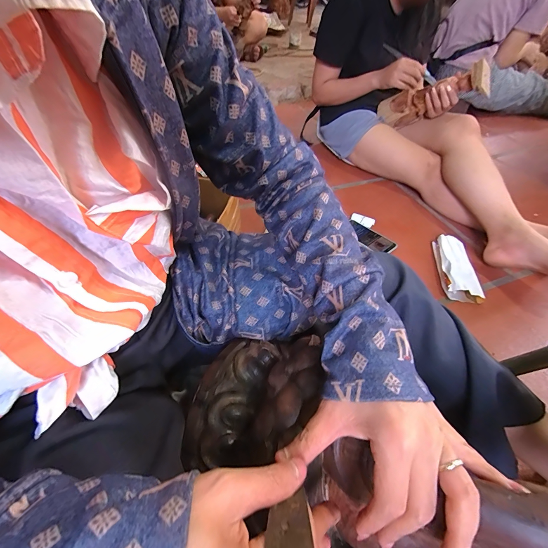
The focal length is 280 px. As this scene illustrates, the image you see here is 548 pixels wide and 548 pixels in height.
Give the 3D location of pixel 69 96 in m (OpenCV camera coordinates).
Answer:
(-0.119, -0.103, 0.162)

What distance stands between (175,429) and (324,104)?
1111 mm

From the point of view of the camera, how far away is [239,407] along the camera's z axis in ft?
0.914

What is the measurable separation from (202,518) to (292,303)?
210 mm

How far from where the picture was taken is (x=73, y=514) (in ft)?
0.500

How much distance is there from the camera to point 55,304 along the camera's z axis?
0.659 ft

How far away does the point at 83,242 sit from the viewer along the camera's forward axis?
20.8 centimetres

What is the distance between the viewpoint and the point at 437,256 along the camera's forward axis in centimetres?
70.9

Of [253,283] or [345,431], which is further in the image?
[253,283]

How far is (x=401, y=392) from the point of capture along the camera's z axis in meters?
0.186

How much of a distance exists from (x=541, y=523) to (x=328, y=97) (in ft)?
3.718

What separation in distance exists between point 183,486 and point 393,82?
1045 millimetres

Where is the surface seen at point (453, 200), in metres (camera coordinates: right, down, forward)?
(0.522, -0.215, 0.810)

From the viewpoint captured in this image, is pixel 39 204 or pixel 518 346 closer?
pixel 39 204

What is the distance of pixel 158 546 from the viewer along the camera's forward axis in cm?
13.2

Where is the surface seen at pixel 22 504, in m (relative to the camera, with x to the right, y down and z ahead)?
(-0.146, 0.135, 0.162)

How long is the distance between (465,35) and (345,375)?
162.6 centimetres

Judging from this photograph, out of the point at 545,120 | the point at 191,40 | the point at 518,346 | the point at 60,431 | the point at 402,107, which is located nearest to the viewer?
the point at 191,40

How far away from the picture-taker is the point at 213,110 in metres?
0.237

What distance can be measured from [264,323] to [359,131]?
2.946ft

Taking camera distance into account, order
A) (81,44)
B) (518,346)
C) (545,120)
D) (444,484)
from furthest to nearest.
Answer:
1. (545,120)
2. (518,346)
3. (444,484)
4. (81,44)

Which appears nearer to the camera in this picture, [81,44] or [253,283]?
[81,44]

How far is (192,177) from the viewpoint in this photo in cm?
24.8
